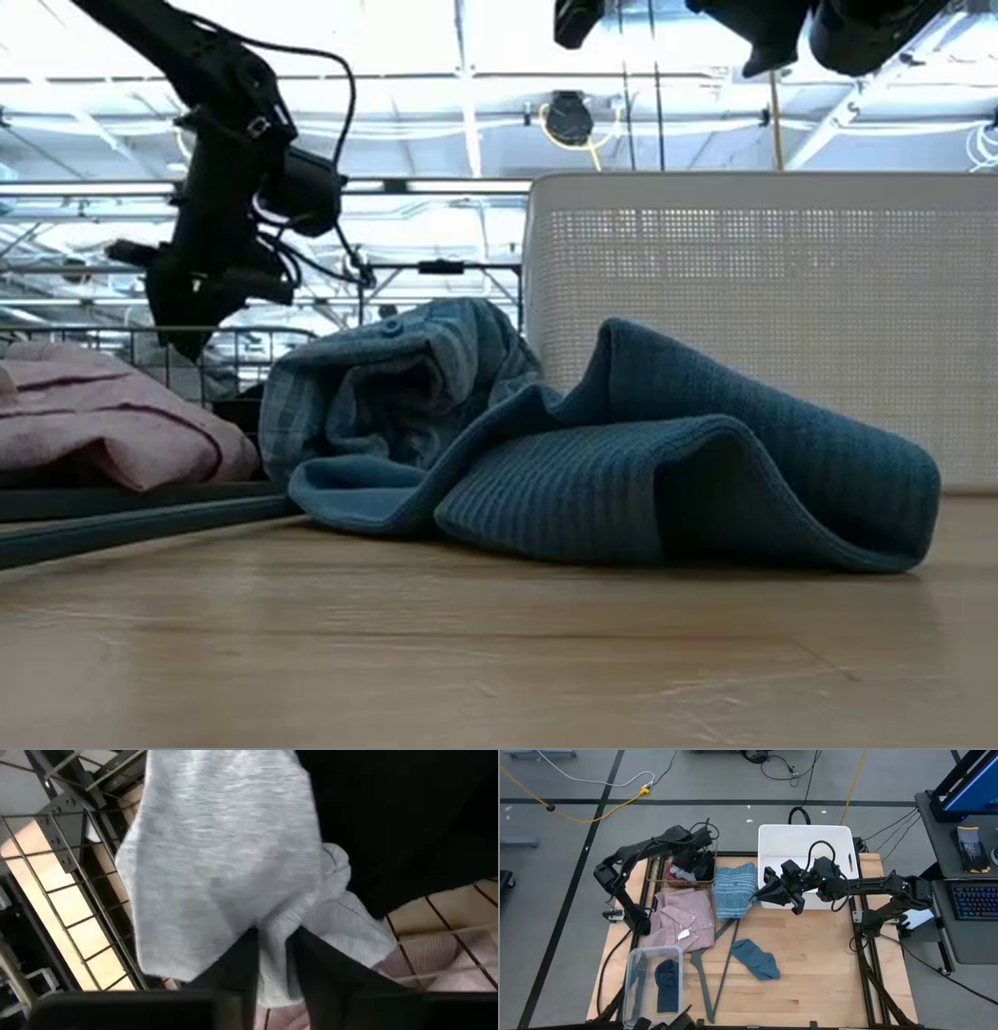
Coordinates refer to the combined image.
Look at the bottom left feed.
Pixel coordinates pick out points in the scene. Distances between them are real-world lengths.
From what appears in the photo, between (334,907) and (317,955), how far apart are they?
44mm

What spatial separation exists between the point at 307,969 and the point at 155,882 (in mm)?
67

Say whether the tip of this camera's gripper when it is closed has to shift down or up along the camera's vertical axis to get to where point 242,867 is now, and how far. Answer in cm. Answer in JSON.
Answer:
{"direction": "up", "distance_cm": 2.9}

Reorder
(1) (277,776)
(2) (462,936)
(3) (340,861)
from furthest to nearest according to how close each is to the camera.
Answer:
(2) (462,936), (3) (340,861), (1) (277,776)

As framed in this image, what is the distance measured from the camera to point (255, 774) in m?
0.10

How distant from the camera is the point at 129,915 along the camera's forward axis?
0.25 m

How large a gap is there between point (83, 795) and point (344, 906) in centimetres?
21.5

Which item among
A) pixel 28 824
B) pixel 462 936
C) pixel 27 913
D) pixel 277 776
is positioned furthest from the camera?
pixel 27 913

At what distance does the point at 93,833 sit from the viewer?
0.23 meters

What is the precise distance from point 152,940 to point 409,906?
176mm

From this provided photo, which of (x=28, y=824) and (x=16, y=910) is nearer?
(x=28, y=824)

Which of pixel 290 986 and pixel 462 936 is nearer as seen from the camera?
pixel 290 986

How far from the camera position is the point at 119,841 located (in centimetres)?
21.8

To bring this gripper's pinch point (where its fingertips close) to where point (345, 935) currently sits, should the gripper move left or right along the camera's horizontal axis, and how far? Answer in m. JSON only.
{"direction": "right", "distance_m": 0.033}

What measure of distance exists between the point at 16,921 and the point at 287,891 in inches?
73.76

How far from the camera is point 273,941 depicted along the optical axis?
0.307 ft

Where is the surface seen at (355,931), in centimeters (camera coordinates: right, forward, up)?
(5.0, 11.9, -1.8)

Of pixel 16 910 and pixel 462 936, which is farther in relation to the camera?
pixel 16 910

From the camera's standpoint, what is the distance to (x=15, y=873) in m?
0.29

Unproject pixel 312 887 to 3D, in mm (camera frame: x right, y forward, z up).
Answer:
(24, 100, 2)

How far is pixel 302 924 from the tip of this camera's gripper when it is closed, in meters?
0.01

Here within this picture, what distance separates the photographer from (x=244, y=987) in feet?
0.20

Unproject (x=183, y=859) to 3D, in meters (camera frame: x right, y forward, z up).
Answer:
(-0.027, 0.100, 0.013)

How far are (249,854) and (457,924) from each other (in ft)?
0.55

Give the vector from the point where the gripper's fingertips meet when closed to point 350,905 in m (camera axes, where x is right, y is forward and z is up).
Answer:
(0.038, 0.013, 0.013)

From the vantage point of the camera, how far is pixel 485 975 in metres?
0.15

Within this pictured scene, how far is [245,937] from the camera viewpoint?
0.09 m
